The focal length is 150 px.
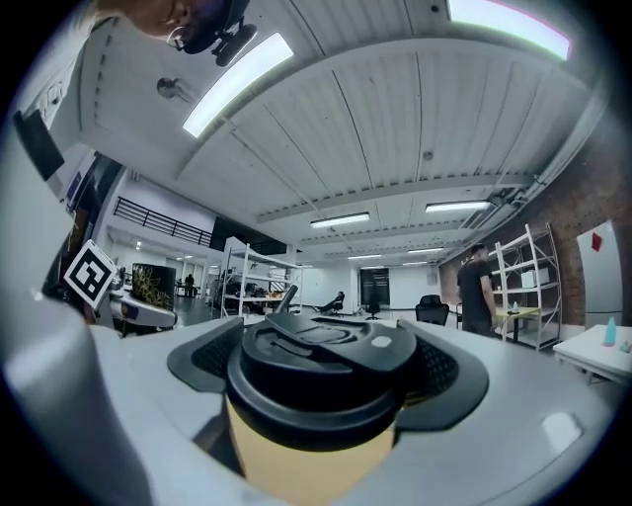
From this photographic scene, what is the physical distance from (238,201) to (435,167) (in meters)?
3.358

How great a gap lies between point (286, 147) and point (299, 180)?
605 mm

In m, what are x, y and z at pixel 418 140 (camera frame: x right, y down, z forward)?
(1.104, -1.241, 1.263)

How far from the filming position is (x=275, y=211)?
9.960 feet

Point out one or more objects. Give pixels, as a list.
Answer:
- round black lid (322, 361)

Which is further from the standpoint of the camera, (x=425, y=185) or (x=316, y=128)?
(x=425, y=185)

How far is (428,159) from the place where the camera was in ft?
4.853

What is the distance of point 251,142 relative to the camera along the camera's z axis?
4.644 ft

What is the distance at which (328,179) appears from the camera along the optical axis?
207.0 cm

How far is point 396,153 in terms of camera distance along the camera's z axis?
1.499 m

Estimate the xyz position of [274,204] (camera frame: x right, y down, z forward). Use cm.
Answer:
(-90.5, -91.5, 275.7)

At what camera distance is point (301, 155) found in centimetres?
165.2

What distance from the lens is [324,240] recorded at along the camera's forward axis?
4.374 m

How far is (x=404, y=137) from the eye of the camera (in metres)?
1.268

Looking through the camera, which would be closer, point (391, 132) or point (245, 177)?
point (391, 132)

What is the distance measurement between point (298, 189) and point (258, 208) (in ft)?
3.621

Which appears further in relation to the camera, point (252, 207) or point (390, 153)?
point (252, 207)

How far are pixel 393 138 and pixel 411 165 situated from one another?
0.527 meters
